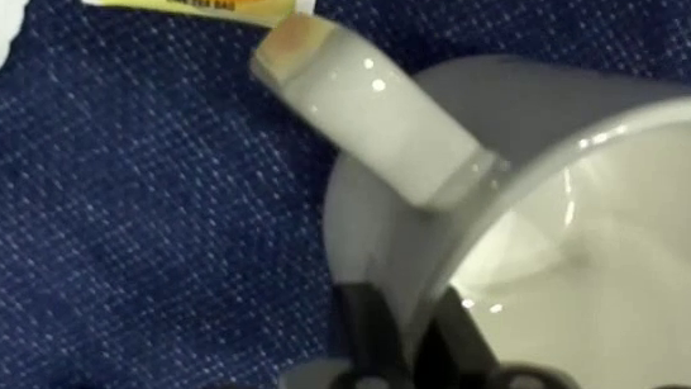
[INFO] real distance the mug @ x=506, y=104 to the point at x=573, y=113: 2 centimeters.
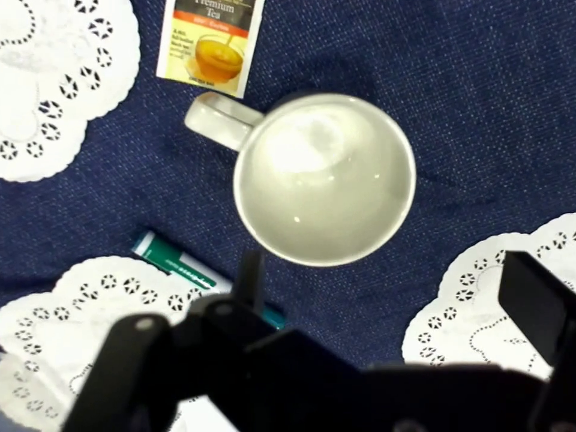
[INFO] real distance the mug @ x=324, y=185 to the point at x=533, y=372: 29 centimeters.
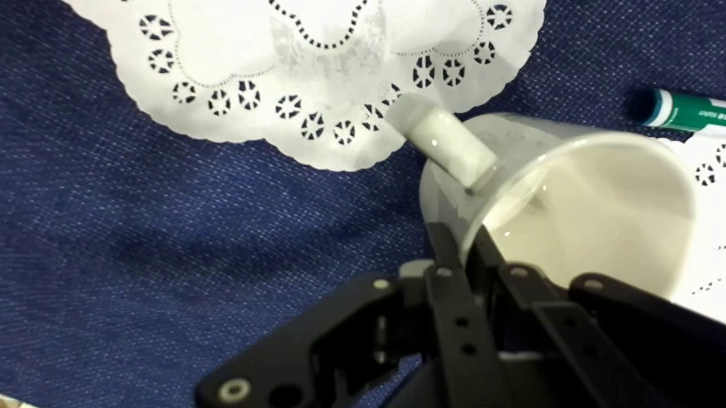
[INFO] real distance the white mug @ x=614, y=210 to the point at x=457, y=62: 10 centimeters.
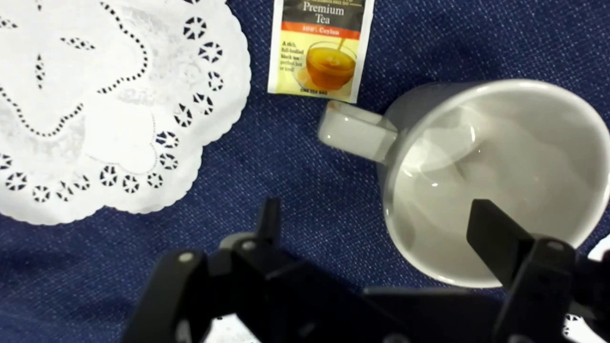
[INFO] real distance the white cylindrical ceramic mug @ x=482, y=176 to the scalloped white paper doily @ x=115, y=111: 23 centimeters.
